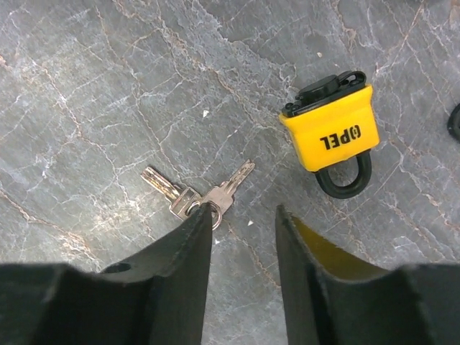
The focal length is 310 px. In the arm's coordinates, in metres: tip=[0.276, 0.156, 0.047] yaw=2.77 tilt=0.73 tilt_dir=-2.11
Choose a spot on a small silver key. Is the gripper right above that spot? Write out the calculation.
Small silver key: at (220, 197)
Where the gripper would land: (234, 189)
Offset right in the picture: about -0.008 m
Offset up in the picture: about -0.004 m
Picture right, in the arm's axes = (cos(yaw), sin(yaw)) = (cos(2.77), sin(2.77)) = (-0.932, 0.363)
Picture up, in the arm's axes = (-sin(yaw), cos(yaw)) = (-0.363, -0.932)
Move = offset right * picture right + offset up * picture up = -0.008 * (-0.932, 0.363) + (-0.004) * (-0.363, -0.932) = (0.009, 0.001) m
New position = tip + move = (0.276, 0.156) + (0.009, 0.001) = (0.285, 0.157) m
Length of the move = sqrt(0.009^2 + 0.001^2) = 0.009 m
Lined up (within 0.02 m)? 0.009 < 0.02, so yes
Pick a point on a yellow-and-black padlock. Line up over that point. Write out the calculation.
Yellow-and-black padlock: at (328, 118)
Where the gripper would land: (234, 189)
Offset right in the picture: about 0.046 m
Offset up in the picture: about 0.042 m
Picture right, in the arm's axes = (cos(yaw), sin(yaw)) = (cos(2.77), sin(2.77)) = (-0.932, 0.363)
Picture up, in the arm's axes = (-sin(yaw), cos(yaw)) = (-0.363, -0.932)
Move = offset right * picture right + offset up * picture up = 0.046 * (-0.932, 0.363) + 0.042 * (-0.363, -0.932) = (-0.058, -0.022) m
New position = tip + move = (0.276, 0.156) + (-0.058, -0.022) = (0.218, 0.134) m
Length of the move = sqrt((-0.058)^2 + (-0.022)^2) = 0.062 m
Lined up already (within 0.02 m)? 0.062 >= 0.02, so no
